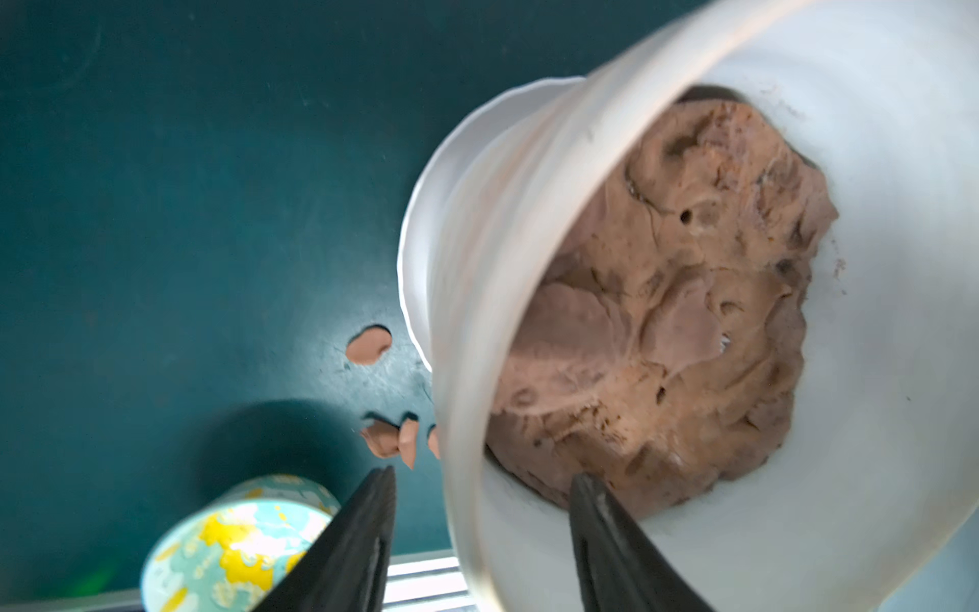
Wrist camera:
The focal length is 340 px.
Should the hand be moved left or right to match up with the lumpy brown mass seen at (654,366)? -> Right
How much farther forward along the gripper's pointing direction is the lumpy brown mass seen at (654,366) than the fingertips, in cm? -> 5.5cm
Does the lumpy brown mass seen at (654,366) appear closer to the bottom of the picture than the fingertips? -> No
